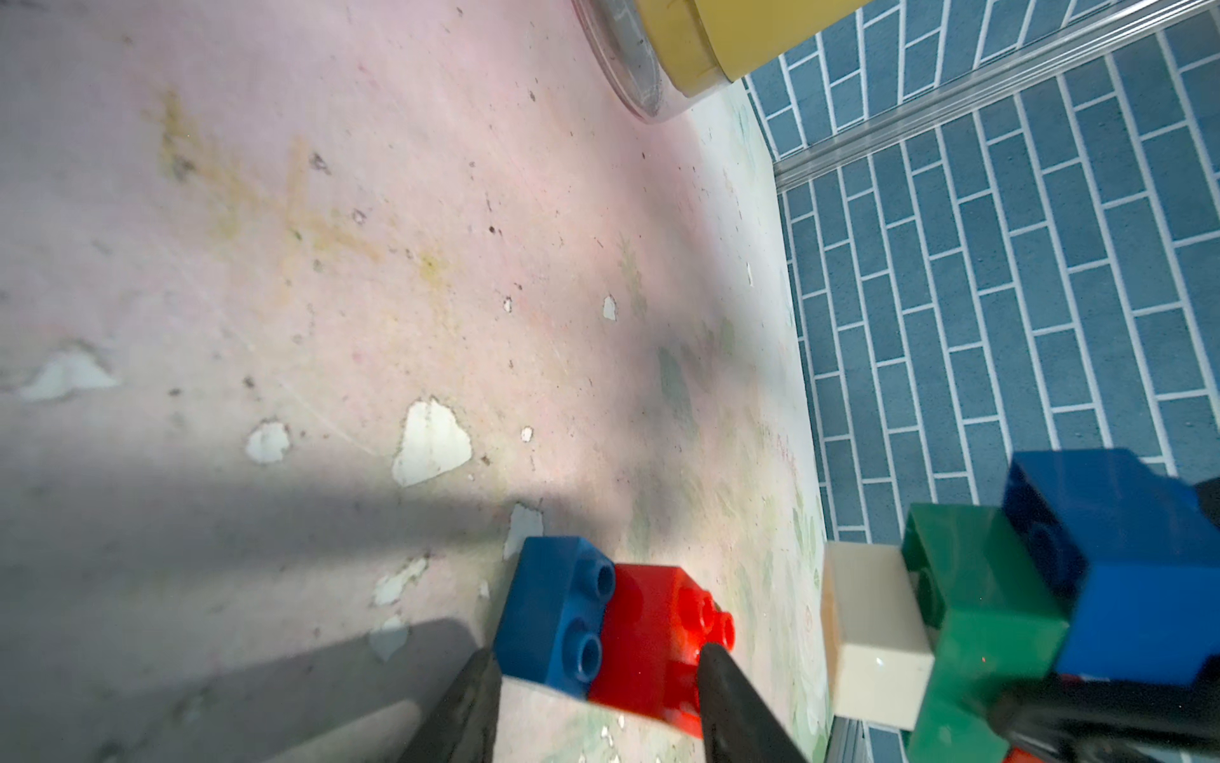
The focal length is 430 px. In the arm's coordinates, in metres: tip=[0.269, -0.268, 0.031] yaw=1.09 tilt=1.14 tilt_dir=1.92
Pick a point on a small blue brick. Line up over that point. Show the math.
Small blue brick: at (555, 614)
Going straight down, the gripper lands at: (595, 651)
Error right in the picture: about -0.007 m
Error up in the picture: about 0.007 m
Picture right, in the arm's axes = (cos(yaw), sin(yaw)) = (cos(1.09), sin(1.09)) = (0.462, 0.887)
Picture up, in the arm's axes = (-sin(yaw), cos(yaw)) = (-0.887, 0.462)
Move = error right * picture right + error up * picture up = -0.007 * (0.462, 0.887) + 0.007 * (-0.887, 0.462) = (-0.009, -0.003) m
Target = tip + move = (0.269, -0.268) + (-0.009, -0.003) = (0.260, -0.271) m
Distance to move = sqrt((-0.009)^2 + (-0.003)^2) = 0.009 m
Lined up before moving (within 0.02 m)? 0.009 < 0.02, so yes
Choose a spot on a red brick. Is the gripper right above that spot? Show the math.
Red brick: at (650, 639)
Going straight down, the gripper lands at: (595, 651)
Error right in the picture: about 0.008 m
Error up in the picture: about 0.002 m
Picture right, in the arm's axes = (cos(yaw), sin(yaw)) = (cos(1.09), sin(1.09)) = (0.462, 0.887)
Picture up, in the arm's axes = (-sin(yaw), cos(yaw)) = (-0.887, 0.462)
Move = error right * picture right + error up * picture up = 0.008 * (0.462, 0.887) + 0.002 * (-0.887, 0.462) = (0.002, 0.008) m
Target = tip + move = (0.269, -0.268) + (0.002, 0.008) = (0.271, -0.260) m
Distance to move = sqrt(0.002^2 + 0.008^2) = 0.008 m
Lined up (within 0.02 m)? 0.008 < 0.02, so yes
